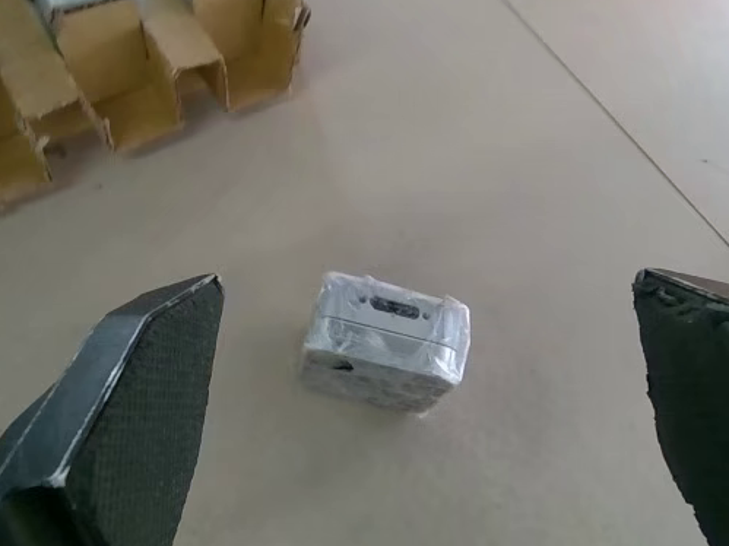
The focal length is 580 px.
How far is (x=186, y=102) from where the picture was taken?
8.60 inches

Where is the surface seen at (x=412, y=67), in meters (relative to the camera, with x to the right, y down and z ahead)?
(0.021, -0.089, 0.245)

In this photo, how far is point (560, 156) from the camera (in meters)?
0.241

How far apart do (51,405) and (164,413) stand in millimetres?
16

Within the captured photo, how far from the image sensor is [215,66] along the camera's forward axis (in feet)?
0.632

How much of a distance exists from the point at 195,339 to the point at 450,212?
0.145 meters

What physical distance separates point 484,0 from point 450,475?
0.219 m

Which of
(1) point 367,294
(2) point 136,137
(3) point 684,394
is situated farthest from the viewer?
(2) point 136,137

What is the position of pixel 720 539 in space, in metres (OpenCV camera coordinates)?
(0.046, 0.034, 0.073)

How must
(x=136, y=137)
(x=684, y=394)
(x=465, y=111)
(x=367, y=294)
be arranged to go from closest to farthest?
(x=684, y=394)
(x=367, y=294)
(x=136, y=137)
(x=465, y=111)

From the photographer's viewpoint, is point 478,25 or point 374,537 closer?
point 374,537

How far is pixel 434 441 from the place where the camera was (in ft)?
0.586

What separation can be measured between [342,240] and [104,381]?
0.467 feet

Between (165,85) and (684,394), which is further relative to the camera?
(165,85)

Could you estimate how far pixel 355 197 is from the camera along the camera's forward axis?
21.2cm

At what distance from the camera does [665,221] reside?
0.235 metres

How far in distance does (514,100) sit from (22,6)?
19.0 cm

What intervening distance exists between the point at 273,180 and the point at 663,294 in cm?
14.9

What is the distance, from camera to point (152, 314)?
75 millimetres

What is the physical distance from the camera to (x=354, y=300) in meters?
0.152

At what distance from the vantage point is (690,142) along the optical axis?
0.257m

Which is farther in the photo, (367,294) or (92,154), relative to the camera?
(92,154)

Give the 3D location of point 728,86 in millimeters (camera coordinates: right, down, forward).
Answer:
(179, -92, 276)
